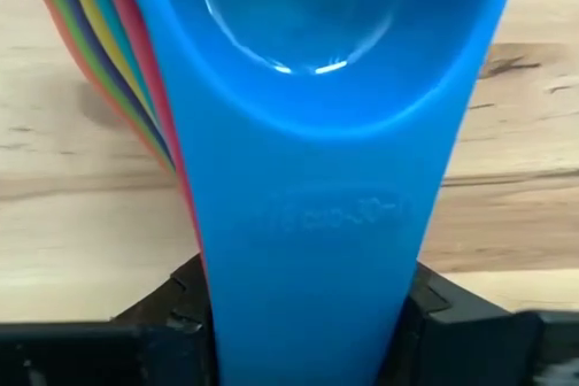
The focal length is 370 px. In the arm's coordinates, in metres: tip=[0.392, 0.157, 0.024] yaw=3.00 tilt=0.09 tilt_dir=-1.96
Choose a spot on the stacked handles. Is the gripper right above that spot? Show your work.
Stacked handles: at (313, 283)
Where the gripper would land: (291, 243)
Error right in the picture ~ -0.002 m
Error up in the picture ~ 0.014 m (as if seen from straight overhead; perspective puts the point's pixel below the landing spot)
Picture right, in the arm's axes = (cos(yaw), sin(yaw)) = (cos(3.00), sin(3.00)) = (-0.990, 0.141)
Picture up, in the arm's axes = (-sin(yaw), cos(yaw)) = (-0.141, -0.990)
Move = error right * picture right + error up * picture up = -0.002 * (-0.990, 0.141) + 0.014 * (-0.141, -0.990) = (0.000, -0.014) m
New position = tip + move = (0.392, 0.157) + (0.000, -0.014) = (0.392, 0.143) m
Distance to move = sqrt(0.000**2 + (-0.014)**2) = 0.014 m
Lined up (within 0.02 m)? 0.014 < 0.02, so yes
